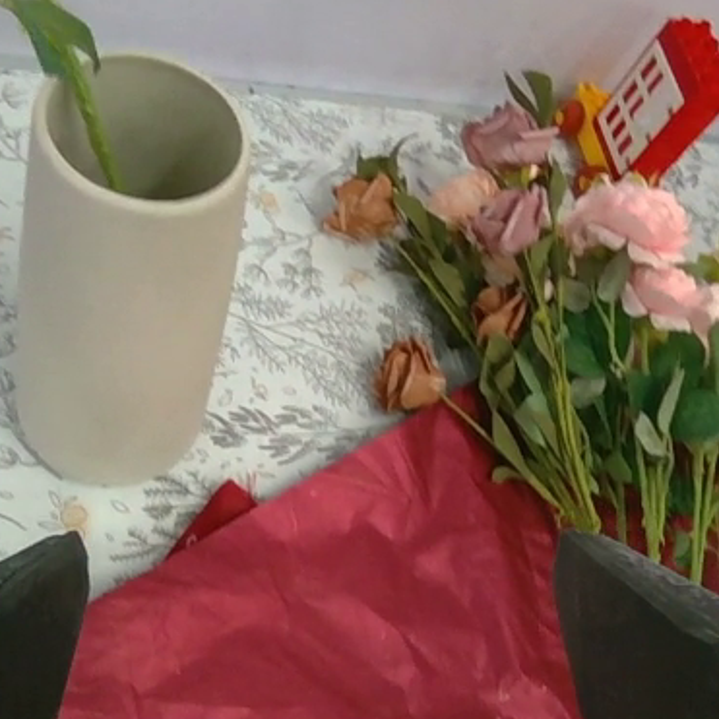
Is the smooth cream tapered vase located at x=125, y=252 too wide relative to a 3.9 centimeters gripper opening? yes
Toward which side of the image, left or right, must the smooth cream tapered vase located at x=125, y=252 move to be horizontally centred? right
